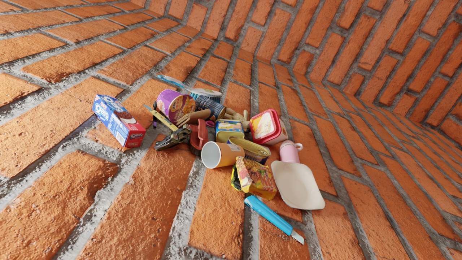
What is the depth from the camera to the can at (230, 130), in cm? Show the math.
Edges: (215, 131), (244, 131)
Physical size across the line of sight ≈ 10.0 cm
Size in pixels = 244 - 215 = 29 px
Focal length ≈ 330 px
Distance = focal length * physical size / size in pixels = 330 * 10.0 / 29 = 113.8 cm
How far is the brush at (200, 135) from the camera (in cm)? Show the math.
Edges: (198, 118), (199, 156)
Physical size across the line of sight ≈ 11.6 cm
Size in pixels = sqrt((199 - 198)^2 + (156 - 118)^2) = 38 px
Distance = focal length * physical size / size in pixels = 330 * 11.6 / 38 = 100.7 cm
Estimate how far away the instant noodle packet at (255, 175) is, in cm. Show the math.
Edges: (237, 156), (272, 199)
Physical size across the line of sight ≈ 15.5 cm
Size in pixels = sqrt((272 - 237)^2 + (199 - 156)^2) = 55 px
Distance = focal length * physical size / size in pixels = 330 * 15.5 / 55 = 93.0 cm
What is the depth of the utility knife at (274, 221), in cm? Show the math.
Edges: (246, 197), (304, 241)
Physical size across the line of sight ≈ 18.6 cm
Size in pixels = sqrt((304 - 246)^2 + (241 - 197)^2) = 73 px
Distance = focal length * physical size / size in pixels = 330 * 18.6 / 73 = 84.1 cm
